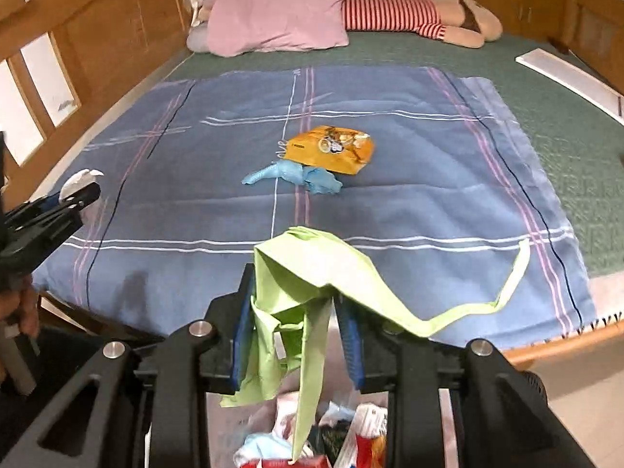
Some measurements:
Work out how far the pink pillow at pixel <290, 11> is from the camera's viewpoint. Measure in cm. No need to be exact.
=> Approximately 88 cm.
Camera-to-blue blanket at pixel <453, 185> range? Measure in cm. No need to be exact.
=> Approximately 40 cm.
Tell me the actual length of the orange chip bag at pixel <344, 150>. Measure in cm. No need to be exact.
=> Approximately 12 cm.
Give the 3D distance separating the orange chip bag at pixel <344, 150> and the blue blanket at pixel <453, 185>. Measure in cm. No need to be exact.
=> Approximately 18 cm.
